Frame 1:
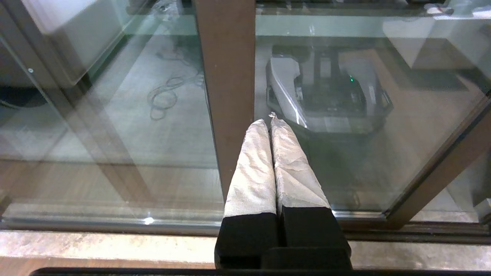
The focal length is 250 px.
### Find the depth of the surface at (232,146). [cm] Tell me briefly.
Looks like 36.1 cm.

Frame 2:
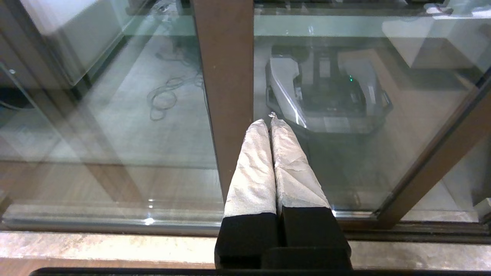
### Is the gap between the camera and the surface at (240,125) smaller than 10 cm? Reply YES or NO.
NO

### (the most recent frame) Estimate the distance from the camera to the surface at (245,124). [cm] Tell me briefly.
Looks like 32.1 cm.

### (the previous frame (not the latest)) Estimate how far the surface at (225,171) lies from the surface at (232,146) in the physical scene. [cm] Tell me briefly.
Around 7.1 cm, point to point.

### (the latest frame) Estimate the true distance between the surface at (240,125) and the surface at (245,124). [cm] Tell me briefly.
Just about 0.8 cm.

